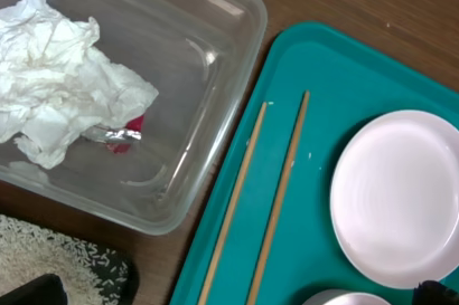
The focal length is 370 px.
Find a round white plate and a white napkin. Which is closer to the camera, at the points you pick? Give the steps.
Round white plate: at (408, 200), depth ≈ 39.4 cm
White napkin: at (52, 91), depth ≈ 26.8 cm
Compare the depths: 26.8 < 39.4
Answer: white napkin
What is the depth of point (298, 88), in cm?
37.1
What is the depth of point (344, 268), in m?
0.379
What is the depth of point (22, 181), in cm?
24.5
